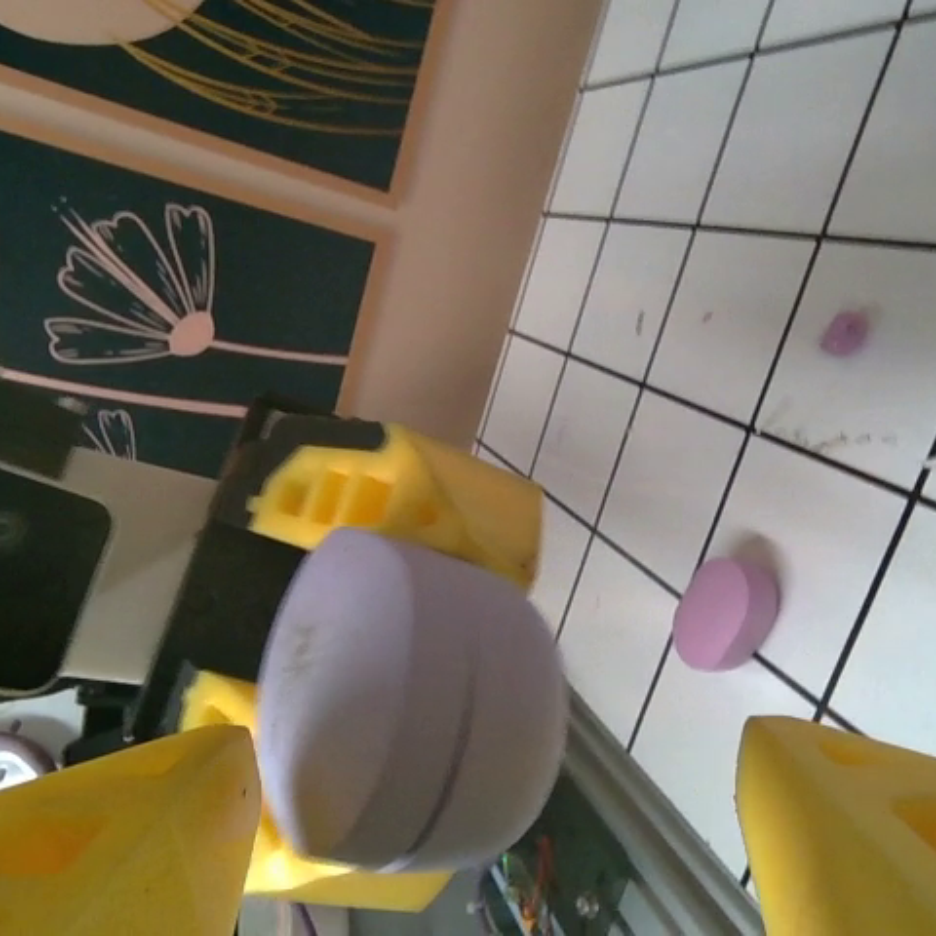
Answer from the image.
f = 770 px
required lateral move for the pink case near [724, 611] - right
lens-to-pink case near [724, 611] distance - 36.6 centimeters
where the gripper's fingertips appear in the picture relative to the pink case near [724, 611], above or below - below
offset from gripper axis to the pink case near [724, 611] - right: 11.4 centimeters and down: 14.8 centimeters
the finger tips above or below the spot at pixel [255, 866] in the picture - above
